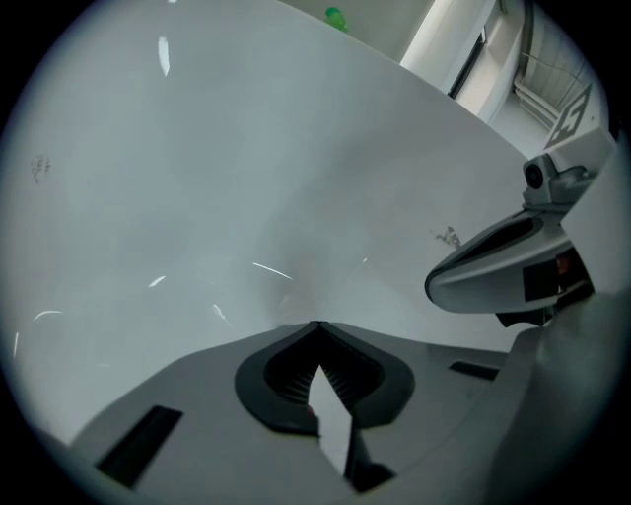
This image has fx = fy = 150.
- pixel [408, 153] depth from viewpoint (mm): 170
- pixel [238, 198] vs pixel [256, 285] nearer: pixel [238, 198]
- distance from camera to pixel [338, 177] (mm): 209
